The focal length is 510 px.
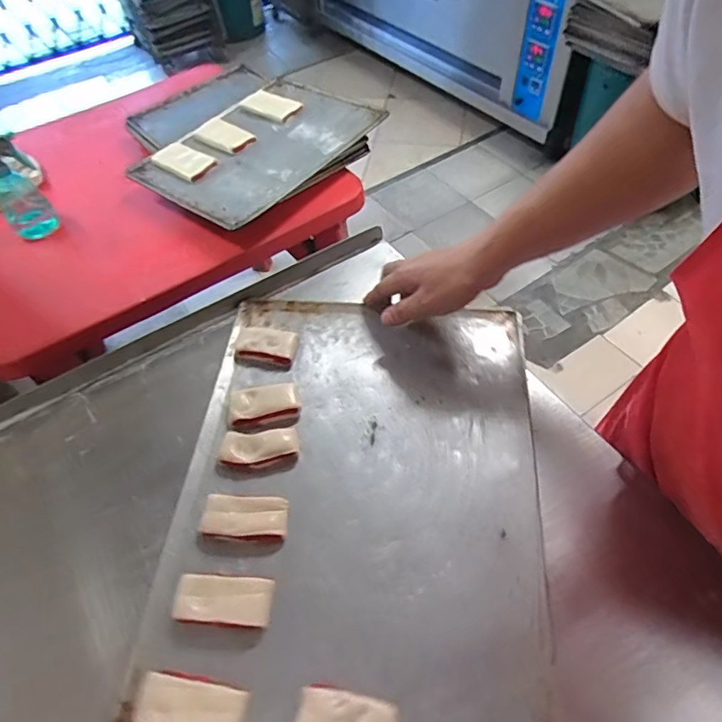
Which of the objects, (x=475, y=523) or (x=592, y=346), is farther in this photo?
(x=592, y=346)

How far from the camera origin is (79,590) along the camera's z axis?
455mm

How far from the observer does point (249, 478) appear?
0.495 meters

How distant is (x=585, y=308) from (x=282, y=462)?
152.1 centimetres

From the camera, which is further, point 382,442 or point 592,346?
point 592,346

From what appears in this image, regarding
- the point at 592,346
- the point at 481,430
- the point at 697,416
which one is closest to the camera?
the point at 697,416

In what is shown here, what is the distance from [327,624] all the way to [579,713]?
0.634 feet

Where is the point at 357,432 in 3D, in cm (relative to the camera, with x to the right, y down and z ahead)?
(-0.4, 7.2, 51.5)

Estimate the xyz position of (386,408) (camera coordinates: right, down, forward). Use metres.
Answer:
(0.027, 0.050, 0.527)

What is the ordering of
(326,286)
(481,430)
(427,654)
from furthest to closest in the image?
(326,286) → (481,430) → (427,654)

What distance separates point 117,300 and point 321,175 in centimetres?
46.3

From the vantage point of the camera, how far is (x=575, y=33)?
169.3 cm

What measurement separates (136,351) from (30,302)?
1.491 ft

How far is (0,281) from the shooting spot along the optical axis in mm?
928

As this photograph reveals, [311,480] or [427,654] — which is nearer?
[427,654]

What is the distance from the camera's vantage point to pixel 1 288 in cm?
91.3

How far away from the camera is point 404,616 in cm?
40.9

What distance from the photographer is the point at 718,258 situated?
0.244m

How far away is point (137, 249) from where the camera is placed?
982 millimetres

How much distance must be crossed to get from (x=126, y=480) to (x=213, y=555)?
0.405ft

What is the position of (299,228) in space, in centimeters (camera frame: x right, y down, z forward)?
(-12.1, -26.1, 100.2)

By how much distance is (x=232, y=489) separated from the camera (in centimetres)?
49.4

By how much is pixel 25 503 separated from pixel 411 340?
0.426 metres
